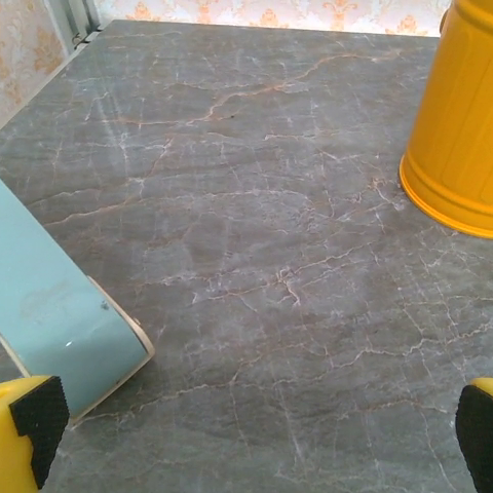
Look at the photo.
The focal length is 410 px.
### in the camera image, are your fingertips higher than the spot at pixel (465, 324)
No.

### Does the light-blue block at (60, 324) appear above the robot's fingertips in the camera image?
Yes.

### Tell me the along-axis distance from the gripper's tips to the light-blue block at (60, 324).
Approximately 3.9 centimeters.

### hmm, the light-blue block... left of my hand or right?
Left, as far as I can tell.

